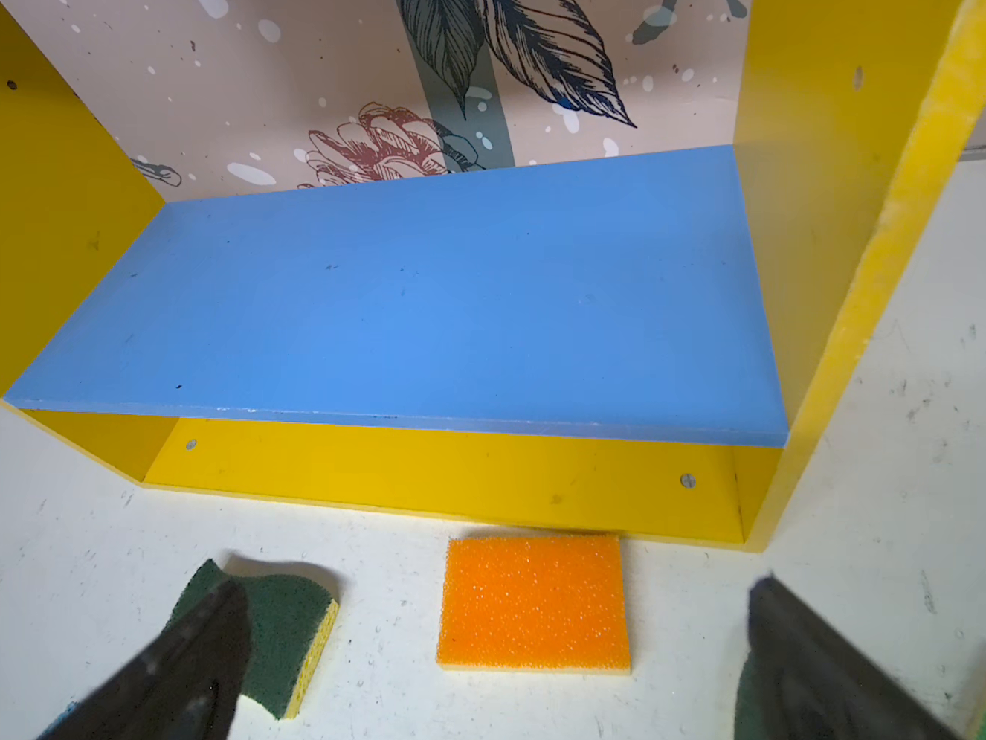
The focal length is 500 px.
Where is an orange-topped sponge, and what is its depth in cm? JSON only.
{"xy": [533, 595], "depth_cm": 31.1}
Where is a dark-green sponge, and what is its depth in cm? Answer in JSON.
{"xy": [290, 605], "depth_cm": 33.9}
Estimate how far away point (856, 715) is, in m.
0.07
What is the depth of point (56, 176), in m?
0.38
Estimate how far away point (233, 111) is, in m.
0.62
